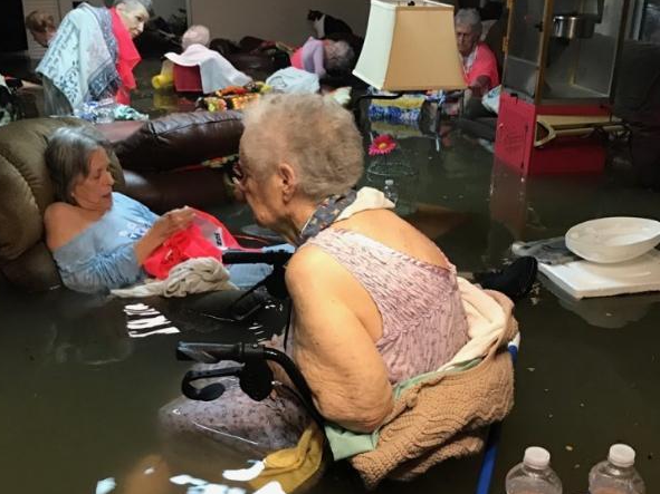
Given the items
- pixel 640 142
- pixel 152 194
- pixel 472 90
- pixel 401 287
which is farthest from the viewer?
pixel 472 90

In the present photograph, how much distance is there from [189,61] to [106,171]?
3.33 meters

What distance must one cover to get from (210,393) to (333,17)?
6.27m

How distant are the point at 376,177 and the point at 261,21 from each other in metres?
4.15

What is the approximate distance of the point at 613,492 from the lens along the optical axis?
149cm

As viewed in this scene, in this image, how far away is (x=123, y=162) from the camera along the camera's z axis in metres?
2.97

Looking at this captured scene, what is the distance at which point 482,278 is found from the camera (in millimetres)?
2576

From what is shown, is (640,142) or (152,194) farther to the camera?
(640,142)

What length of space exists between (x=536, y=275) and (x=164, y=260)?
1.32 m

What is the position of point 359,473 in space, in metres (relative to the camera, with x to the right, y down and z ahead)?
(0.06, 0.46, 1.45)

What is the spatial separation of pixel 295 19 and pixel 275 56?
1.19 m

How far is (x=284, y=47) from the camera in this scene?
258 inches

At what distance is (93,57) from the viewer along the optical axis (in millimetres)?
3785

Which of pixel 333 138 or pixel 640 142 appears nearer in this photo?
pixel 333 138

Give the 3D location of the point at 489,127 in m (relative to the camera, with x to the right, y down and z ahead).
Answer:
(0.98, -0.73, 4.41)

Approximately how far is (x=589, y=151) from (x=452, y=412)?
110 inches

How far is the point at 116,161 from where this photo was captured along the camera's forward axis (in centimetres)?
264

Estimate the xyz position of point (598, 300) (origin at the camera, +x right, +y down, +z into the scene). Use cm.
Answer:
(93, 19, 250)

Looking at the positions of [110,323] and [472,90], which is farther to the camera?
[472,90]

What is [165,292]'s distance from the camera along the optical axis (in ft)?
7.83

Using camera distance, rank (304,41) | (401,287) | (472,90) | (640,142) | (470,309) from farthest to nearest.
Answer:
(304,41), (472,90), (640,142), (470,309), (401,287)

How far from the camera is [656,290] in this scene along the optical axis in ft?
8.35

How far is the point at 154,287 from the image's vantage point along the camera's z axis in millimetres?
2395
